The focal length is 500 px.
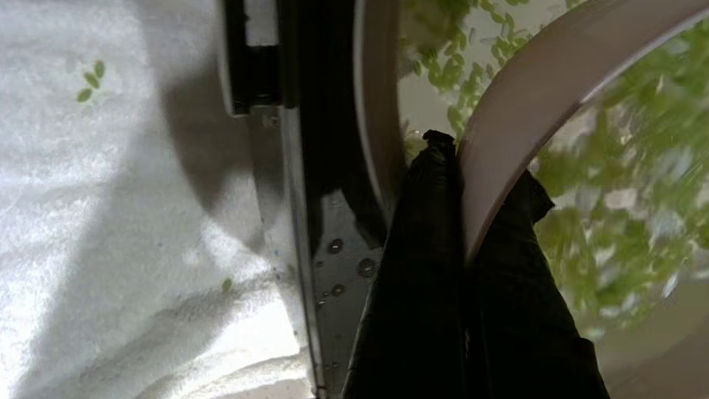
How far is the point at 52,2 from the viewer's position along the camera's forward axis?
0.801ft

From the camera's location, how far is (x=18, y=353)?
1.029ft

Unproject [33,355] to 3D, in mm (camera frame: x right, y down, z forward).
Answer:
(-187, 92, 317)

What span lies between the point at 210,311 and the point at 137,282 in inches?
1.97

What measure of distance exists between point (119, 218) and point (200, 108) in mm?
78

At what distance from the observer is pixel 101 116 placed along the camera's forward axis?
0.272 m

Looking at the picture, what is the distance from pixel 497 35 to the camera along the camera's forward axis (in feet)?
0.790

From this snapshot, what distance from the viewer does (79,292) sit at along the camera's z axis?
0.310m

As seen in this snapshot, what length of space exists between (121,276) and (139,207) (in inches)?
1.82

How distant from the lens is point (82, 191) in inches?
11.25

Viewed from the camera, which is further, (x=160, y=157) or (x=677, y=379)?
(x=160, y=157)

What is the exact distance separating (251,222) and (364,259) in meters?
0.177

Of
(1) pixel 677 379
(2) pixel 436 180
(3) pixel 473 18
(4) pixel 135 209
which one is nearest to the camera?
(2) pixel 436 180

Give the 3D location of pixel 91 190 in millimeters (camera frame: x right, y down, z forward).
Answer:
(-140, -5, 287)

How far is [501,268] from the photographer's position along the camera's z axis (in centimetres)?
9.1

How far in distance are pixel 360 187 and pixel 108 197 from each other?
0.197m

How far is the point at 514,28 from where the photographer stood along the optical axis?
0.795ft

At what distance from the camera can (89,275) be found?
0.307 metres

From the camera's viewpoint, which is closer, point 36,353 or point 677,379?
point 677,379

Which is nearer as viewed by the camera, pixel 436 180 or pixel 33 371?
pixel 436 180

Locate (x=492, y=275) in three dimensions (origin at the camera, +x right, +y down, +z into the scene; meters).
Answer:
(0.025, 0.014, 0.090)

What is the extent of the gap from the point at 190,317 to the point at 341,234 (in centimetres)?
22.2

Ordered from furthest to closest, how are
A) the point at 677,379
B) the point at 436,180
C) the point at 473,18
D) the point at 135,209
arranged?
the point at 135,209 → the point at 473,18 → the point at 677,379 → the point at 436,180
